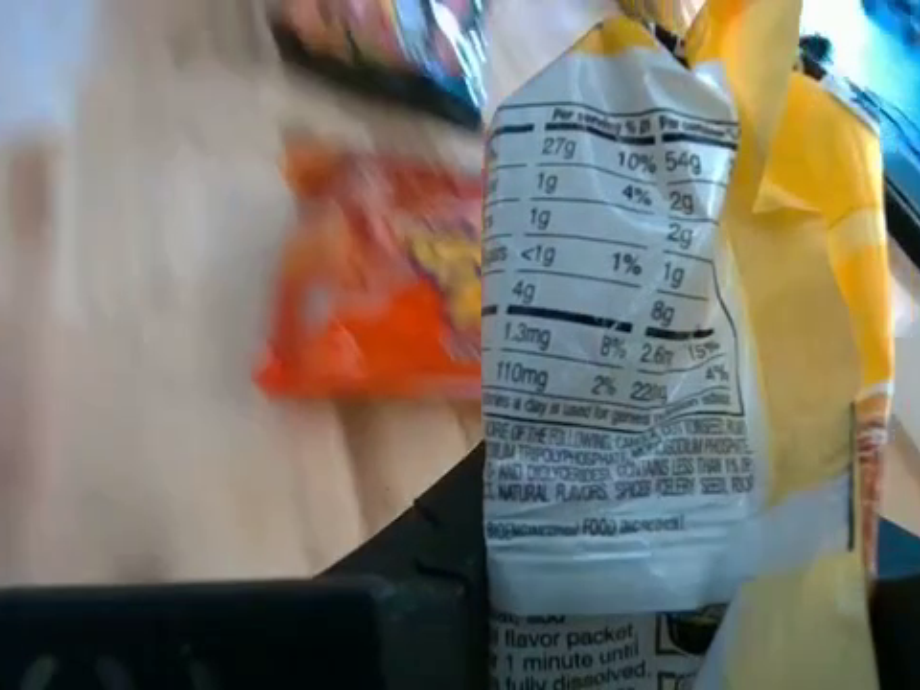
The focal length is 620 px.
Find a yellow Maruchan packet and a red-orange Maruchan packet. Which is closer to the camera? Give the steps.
Yellow Maruchan packet: pixel (689, 324), depth: about 6.7 cm
Red-orange Maruchan packet: pixel (374, 332), depth: about 22.3 cm
Compare the depths: 6.7 < 22.3
Answer: yellow Maruchan packet
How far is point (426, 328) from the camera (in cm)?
23.0
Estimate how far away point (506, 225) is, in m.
0.070
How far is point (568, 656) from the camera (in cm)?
6.4
